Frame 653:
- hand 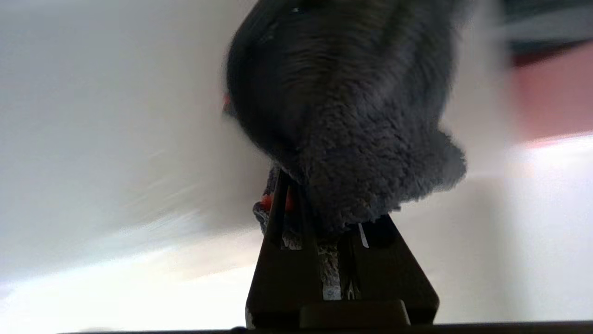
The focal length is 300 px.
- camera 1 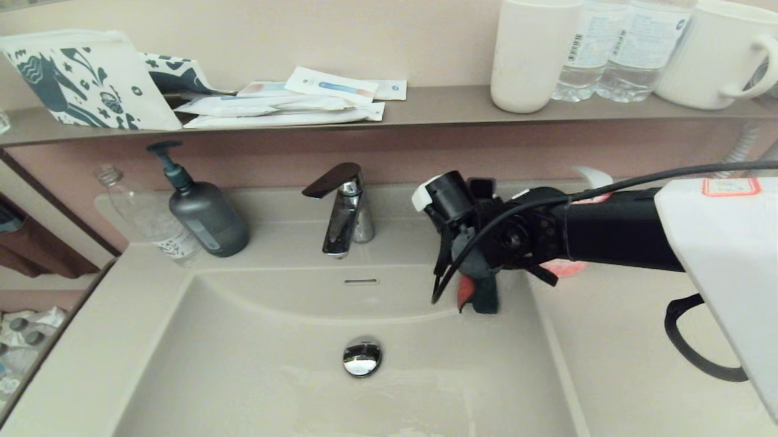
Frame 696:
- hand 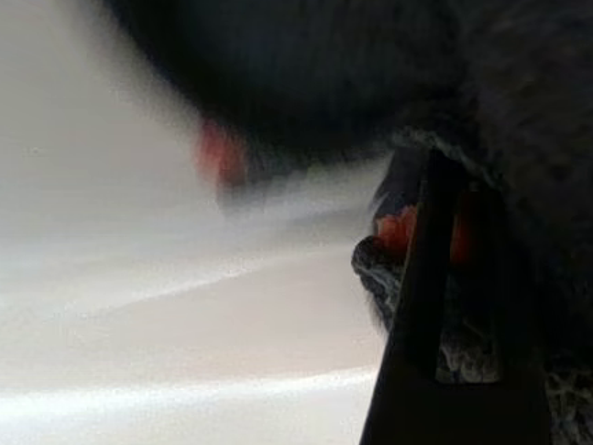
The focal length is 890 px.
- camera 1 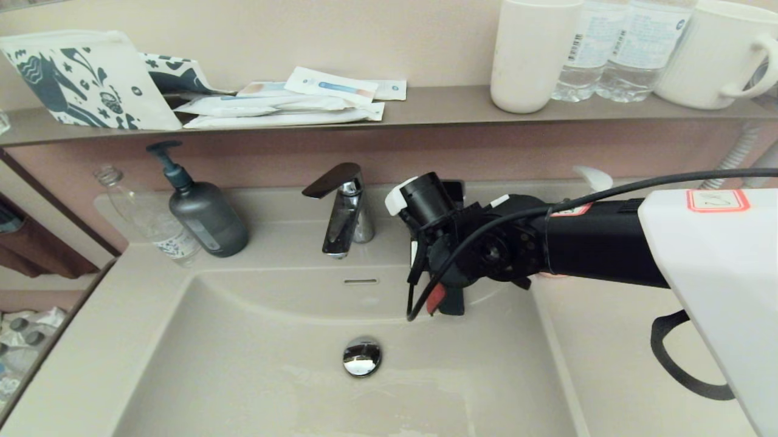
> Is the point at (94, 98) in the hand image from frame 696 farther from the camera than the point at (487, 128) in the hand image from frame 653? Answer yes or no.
Yes
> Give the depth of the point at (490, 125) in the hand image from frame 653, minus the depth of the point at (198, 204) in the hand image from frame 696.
-1.6 in
